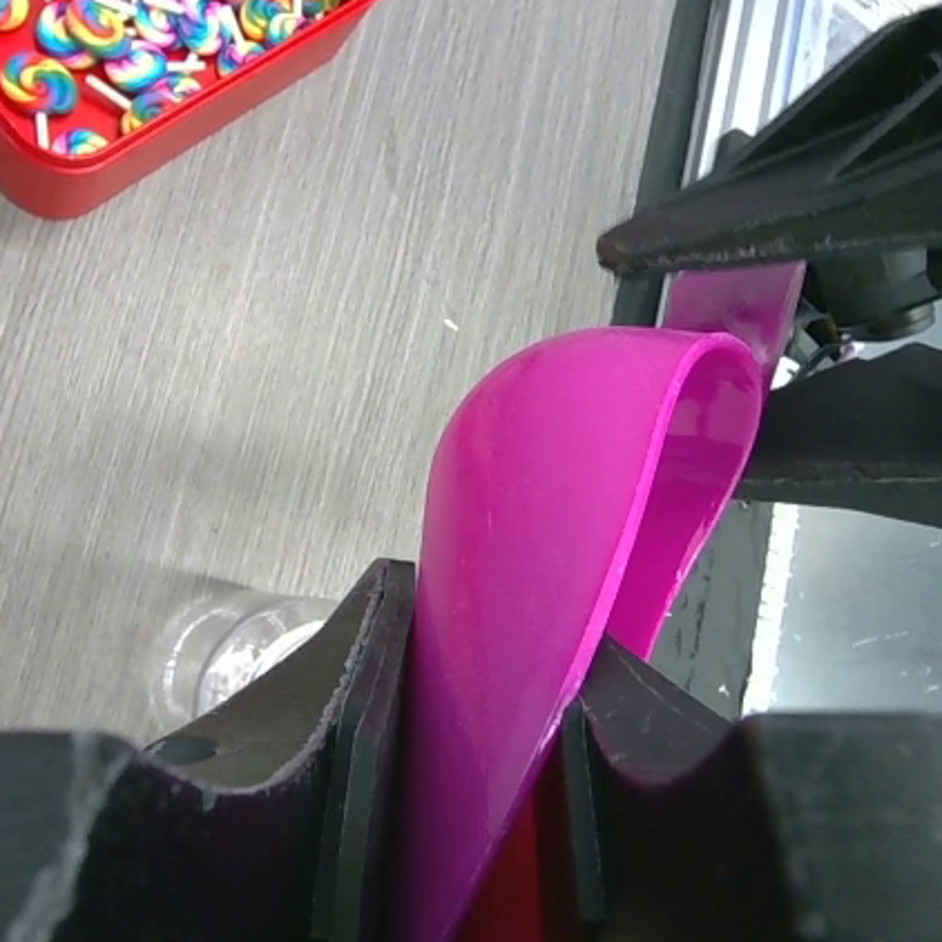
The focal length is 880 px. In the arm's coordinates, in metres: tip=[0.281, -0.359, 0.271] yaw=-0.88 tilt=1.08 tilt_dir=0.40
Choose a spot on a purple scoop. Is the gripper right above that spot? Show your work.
Purple scoop: at (585, 472)
Spot straight below the gripper: (180, 582)
Gap right in the image ≈ -0.006 m, ignoring height (the point only appears right of the landing spot because of the viewpoint)
Gap up in the image ≈ 0.013 m
Image right, in the arm's axes = (cos(yaw), sin(yaw)) = (cos(-0.88), sin(-0.88)) = (0.637, -0.771)
Image up, in the arm's axes = (-sin(yaw), cos(yaw)) = (0.771, 0.637)
Move = gap right · image right + gap up · image up = -0.006 · (0.637, -0.771) + 0.013 · (0.771, 0.637) = (0.006, 0.013) m
Target = tip + move = (0.281, -0.359) + (0.006, 0.013) = (0.287, -0.346) m
Length of the move = √(0.006² + 0.013²) = 0.014 m
Lined up (within 0.02 m)? 0.014 < 0.02, so yes
